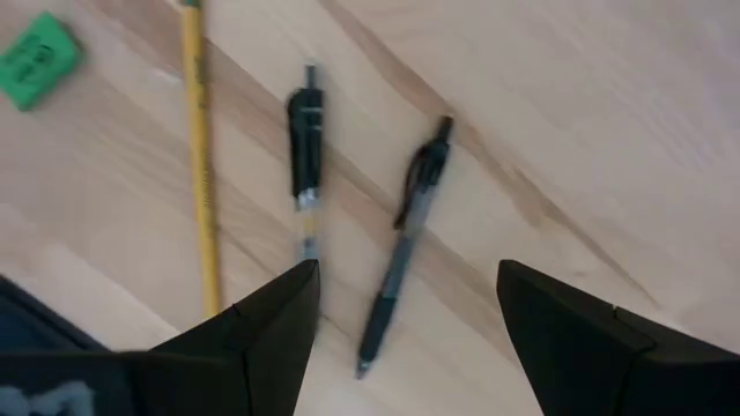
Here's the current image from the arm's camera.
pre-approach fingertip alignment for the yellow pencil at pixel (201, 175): left by 0.091 m, up by 0.009 m
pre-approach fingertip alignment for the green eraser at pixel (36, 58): left by 0.158 m, up by 0.061 m
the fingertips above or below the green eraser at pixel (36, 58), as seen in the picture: below
